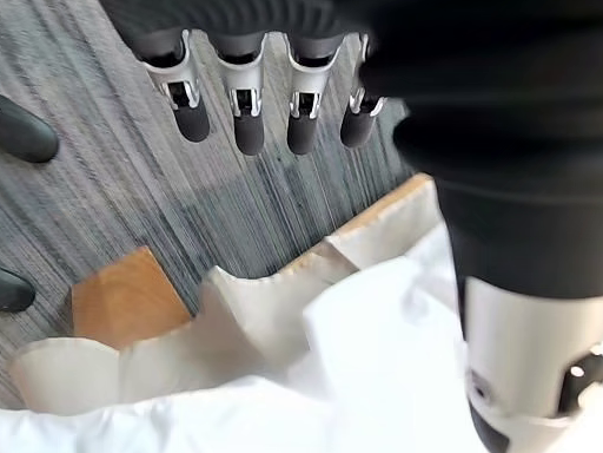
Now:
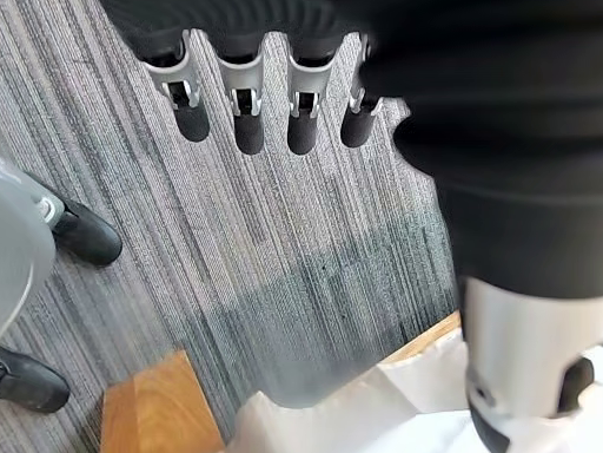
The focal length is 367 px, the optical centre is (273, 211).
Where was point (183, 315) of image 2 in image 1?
[139, 212]
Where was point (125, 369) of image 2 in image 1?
[89, 267]
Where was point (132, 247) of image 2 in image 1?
[71, 143]
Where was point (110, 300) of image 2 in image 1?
[58, 200]
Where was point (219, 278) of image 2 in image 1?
[173, 175]
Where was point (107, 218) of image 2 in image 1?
[35, 111]
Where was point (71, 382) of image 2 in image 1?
[34, 282]
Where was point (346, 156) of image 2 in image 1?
hidden
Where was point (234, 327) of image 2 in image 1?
[194, 221]
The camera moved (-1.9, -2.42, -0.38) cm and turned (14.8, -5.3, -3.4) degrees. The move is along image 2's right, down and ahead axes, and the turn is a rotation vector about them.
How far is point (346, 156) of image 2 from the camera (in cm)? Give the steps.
Match in image 1: hidden, so can't triangulate
Depth ≈ 70.1 cm
